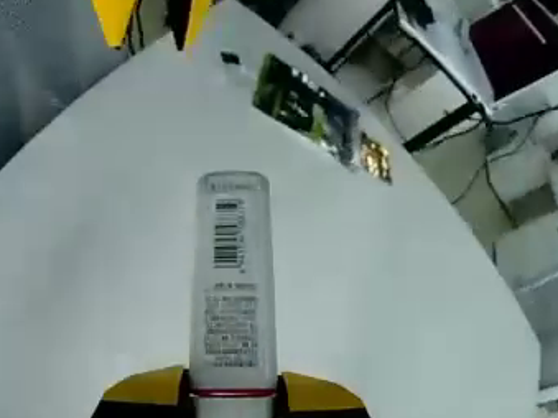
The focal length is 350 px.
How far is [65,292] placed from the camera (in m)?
0.190

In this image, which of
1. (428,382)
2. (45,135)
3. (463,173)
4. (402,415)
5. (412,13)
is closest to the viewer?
(45,135)

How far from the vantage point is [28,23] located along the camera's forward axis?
0.177 meters

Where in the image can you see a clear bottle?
[229, 280]

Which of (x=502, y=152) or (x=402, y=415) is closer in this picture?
(x=402, y=415)

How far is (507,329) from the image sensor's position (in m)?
0.604

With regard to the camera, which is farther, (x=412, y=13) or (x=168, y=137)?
(x=412, y=13)

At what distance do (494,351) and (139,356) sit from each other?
629 mm

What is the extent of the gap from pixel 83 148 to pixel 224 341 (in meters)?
0.206

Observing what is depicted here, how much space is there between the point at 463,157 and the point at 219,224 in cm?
334.4

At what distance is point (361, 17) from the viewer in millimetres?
1511

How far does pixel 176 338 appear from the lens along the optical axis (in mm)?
226

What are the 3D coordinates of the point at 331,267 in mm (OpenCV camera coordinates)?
(53, 57, 340)

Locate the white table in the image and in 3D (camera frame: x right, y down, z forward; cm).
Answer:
(76, 295), at (-13.0, 5.7, 19.4)

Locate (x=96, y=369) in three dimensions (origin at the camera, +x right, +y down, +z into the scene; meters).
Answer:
(-0.114, 0.104, 0.184)

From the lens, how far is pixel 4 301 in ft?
0.533

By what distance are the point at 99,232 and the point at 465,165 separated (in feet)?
10.687

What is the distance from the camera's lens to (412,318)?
0.393 meters

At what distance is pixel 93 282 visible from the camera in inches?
8.06
